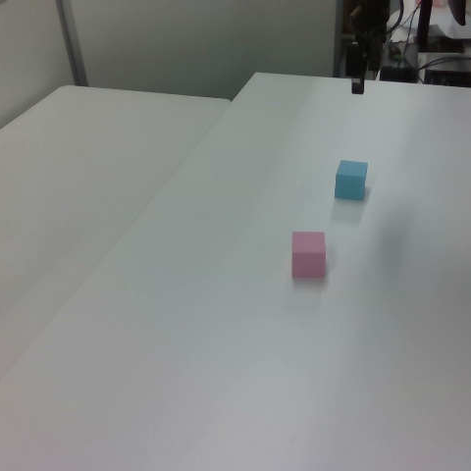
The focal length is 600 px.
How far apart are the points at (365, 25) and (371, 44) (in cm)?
4.3
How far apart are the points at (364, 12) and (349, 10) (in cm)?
2.7
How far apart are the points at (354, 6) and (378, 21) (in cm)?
4.8
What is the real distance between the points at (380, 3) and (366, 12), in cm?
2.5
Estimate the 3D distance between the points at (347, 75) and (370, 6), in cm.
11.7
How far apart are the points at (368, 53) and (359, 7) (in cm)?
8.0
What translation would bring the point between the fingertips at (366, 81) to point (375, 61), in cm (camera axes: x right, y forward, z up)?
2.0, 1.2, 4.2
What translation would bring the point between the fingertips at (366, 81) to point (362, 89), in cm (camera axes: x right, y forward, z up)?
-1.7, -4.2, -2.5
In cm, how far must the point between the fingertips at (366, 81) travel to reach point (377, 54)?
5.6
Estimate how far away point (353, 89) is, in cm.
108.5
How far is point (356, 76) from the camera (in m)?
1.044
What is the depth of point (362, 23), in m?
1.017
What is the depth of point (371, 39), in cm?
104.9
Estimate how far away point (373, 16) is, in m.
1.006
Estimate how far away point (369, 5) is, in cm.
99.6
